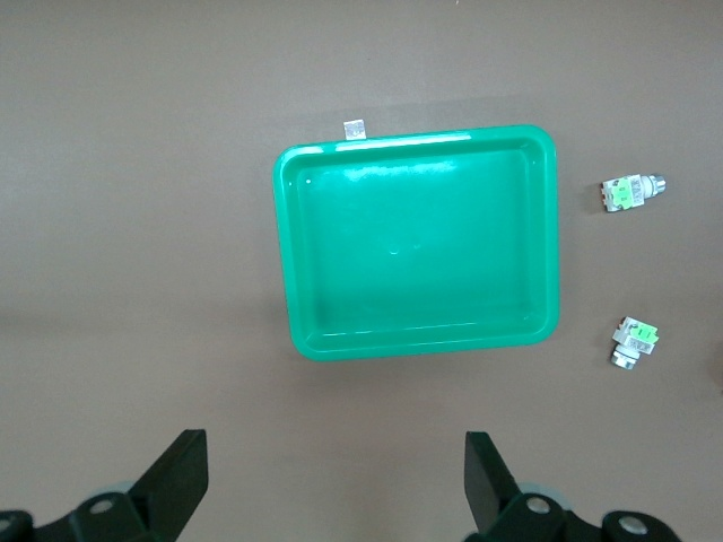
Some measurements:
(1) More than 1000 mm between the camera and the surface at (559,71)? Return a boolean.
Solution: false
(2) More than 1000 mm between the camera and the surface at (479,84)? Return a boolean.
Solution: false
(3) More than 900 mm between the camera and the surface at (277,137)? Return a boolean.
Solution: false
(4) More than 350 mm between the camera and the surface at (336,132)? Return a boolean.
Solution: true
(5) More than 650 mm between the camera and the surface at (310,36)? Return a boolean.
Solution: false
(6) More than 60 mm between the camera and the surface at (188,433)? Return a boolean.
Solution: true
